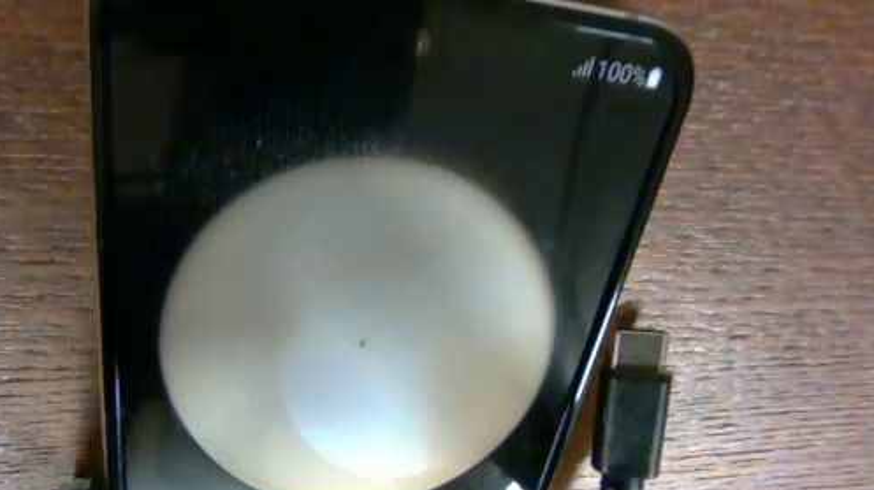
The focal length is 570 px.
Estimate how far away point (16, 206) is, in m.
0.07
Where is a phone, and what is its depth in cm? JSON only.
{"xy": [523, 93], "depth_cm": 7.1}
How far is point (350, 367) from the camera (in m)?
0.08
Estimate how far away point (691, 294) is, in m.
0.09
